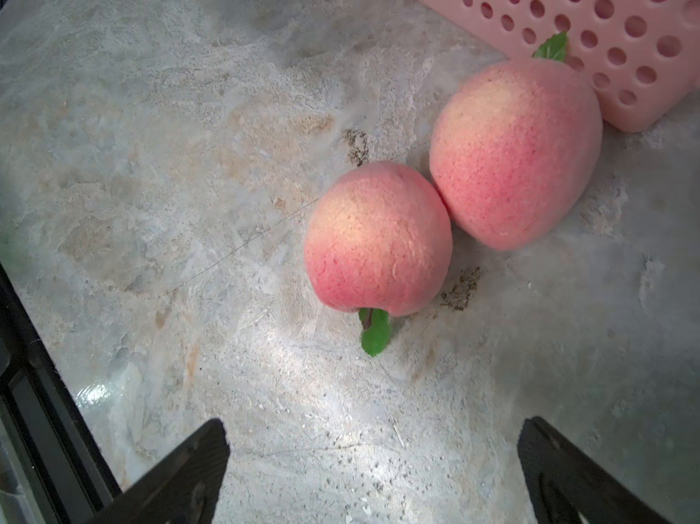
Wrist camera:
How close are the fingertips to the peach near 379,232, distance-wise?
Around 6.9 cm, I'd say.
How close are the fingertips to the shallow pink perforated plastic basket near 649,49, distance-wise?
Around 18.0 cm, I'd say.
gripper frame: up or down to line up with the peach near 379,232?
Move the gripper up.
